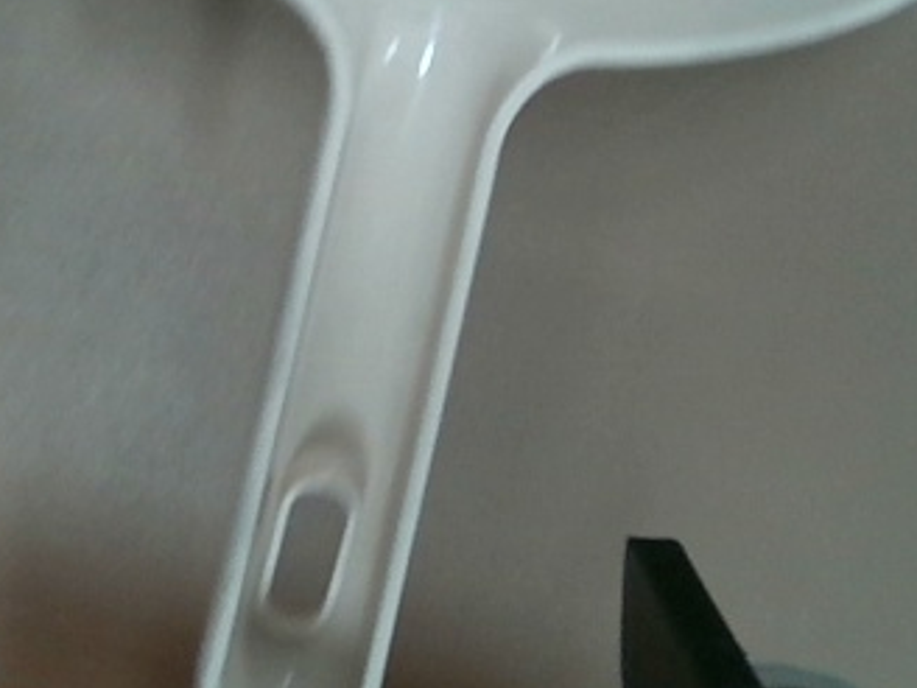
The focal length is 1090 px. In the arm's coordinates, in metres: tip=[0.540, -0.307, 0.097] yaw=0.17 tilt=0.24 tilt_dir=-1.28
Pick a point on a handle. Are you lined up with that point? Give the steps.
Handle: at (359, 434)
Where the gripper would land: (308, 492)
Error right in the image ≈ 0.010 m
Error up in the image ≈ 0.010 m
Image right, in the arm's axes = (cos(yaw), sin(yaw)) = (cos(0.17), sin(0.17)) = (0.986, 0.169)
Image up, in the arm's axes = (-sin(yaw), cos(yaw)) = (-0.169, 0.986)
Move = error right × image right + error up × image up = 0.010 × (0.986, 0.169) + 0.010 × (-0.169, 0.986) = (0.008, 0.012) m
Goal = tip + move = (0.540, -0.307) + (0.008, 0.012) = (0.548, -0.295) m
Distance to move = √(0.008² + 0.012²) = 0.014 m
Lined up (within 0.02 m)? 0.014 < 0.02, so yes
